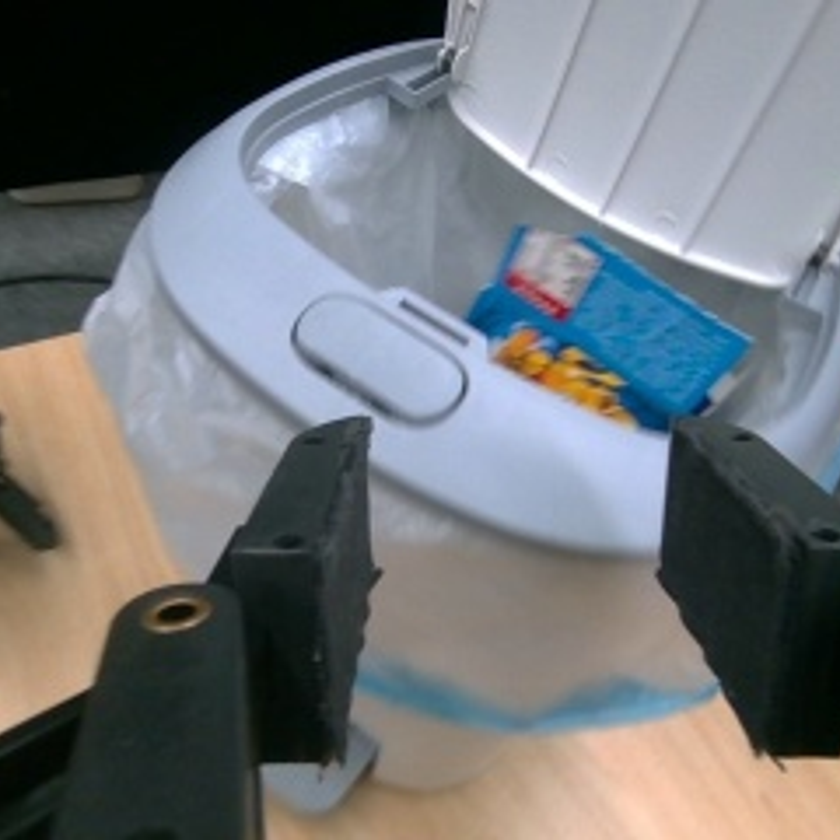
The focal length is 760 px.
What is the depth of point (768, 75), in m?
0.230
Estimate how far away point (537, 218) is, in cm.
29.2
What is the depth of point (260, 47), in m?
1.404
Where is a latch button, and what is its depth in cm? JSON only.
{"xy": [383, 362], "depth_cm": 16.5}
